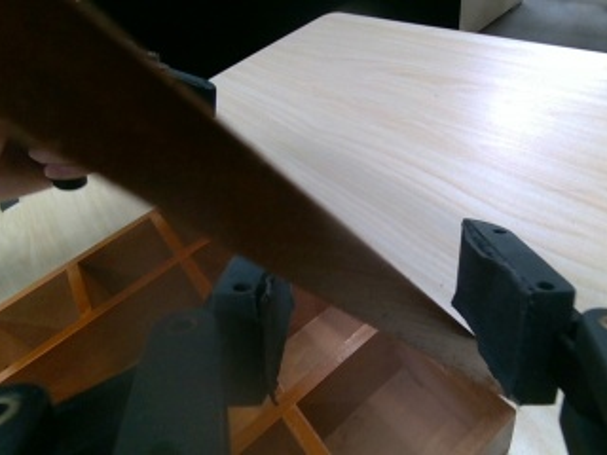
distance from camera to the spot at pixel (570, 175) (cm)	28.3
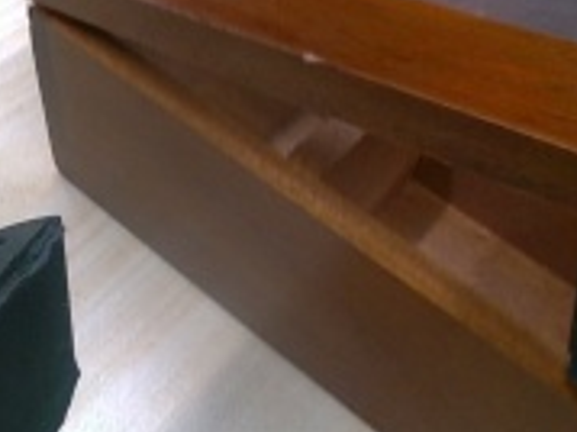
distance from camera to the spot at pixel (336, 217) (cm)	12.3
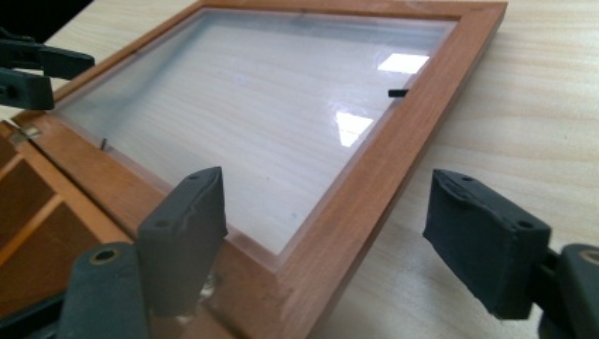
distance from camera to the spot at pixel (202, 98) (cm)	22.9
